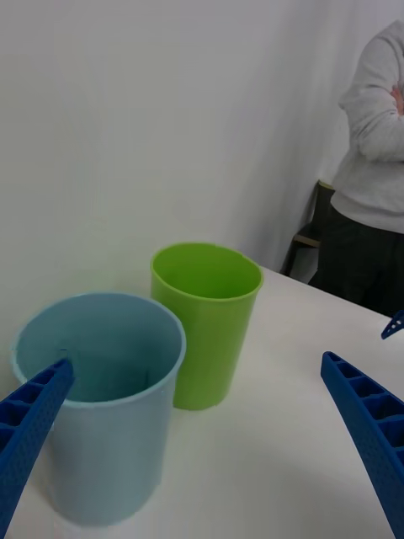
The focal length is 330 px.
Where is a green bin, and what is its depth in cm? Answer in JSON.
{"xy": [205, 315], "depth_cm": 42.5}
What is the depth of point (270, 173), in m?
1.014
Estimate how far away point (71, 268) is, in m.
0.488
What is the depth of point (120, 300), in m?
0.398
